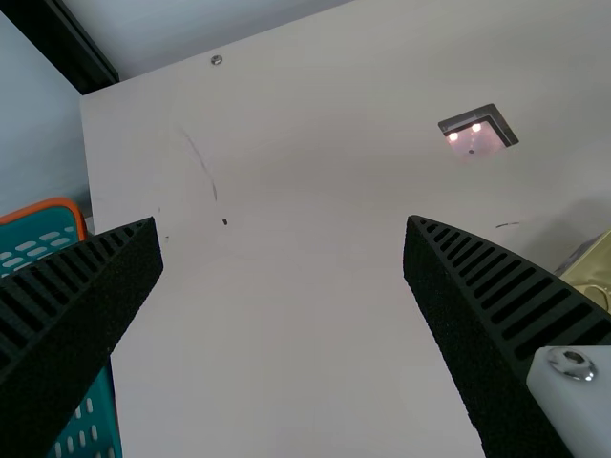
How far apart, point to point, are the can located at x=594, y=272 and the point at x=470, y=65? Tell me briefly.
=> Around 9.5 in, point to point.
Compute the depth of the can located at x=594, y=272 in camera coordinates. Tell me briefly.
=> Roughly 10.2 in.
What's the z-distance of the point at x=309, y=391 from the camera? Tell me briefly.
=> Somewhere near 11.5 in.
